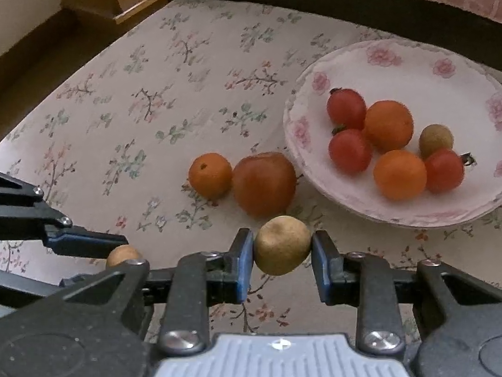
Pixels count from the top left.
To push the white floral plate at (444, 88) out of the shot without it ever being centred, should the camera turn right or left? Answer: Left
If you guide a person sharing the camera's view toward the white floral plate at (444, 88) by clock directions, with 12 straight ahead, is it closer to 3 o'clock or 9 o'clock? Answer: 3 o'clock
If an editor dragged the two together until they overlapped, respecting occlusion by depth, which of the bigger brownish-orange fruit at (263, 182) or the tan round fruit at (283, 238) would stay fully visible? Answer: The tan round fruit
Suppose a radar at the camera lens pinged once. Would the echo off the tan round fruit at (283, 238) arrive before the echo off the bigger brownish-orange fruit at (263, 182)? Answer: Yes
